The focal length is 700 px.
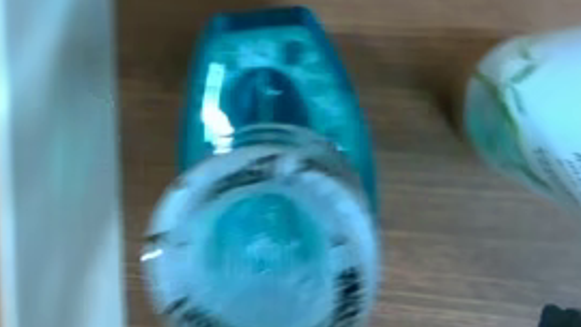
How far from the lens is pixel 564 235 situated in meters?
0.270

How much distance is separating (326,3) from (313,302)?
0.506ft

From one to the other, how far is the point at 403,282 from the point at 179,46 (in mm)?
122

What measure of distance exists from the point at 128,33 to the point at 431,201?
13.1 centimetres

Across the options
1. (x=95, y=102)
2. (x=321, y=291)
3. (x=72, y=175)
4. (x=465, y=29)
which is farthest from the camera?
(x=465, y=29)

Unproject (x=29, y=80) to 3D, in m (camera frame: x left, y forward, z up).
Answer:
(0.069, 0.178, 0.022)

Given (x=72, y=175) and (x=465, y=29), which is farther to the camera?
(x=465, y=29)

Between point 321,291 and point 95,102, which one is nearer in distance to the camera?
point 321,291

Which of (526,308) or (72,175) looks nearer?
(72,175)

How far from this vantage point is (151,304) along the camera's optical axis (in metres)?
0.277

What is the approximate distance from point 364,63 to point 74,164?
0.370 ft

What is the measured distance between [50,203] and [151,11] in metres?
0.097

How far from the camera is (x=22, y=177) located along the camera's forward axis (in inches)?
6.84

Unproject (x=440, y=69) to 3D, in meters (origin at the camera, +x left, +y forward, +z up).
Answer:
(-0.054, 0.262, 0.035)

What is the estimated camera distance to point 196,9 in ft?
0.853

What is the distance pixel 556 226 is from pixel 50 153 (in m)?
0.182

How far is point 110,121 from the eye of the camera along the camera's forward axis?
258 millimetres

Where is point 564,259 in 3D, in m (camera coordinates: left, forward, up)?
(-0.099, 0.271, -0.034)

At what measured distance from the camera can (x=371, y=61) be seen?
0.262m

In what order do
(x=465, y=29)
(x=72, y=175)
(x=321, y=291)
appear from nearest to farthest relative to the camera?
(x=321, y=291), (x=72, y=175), (x=465, y=29)

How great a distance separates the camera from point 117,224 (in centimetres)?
26.5

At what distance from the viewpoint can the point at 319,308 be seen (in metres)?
0.131

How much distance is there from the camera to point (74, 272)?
0.215 m
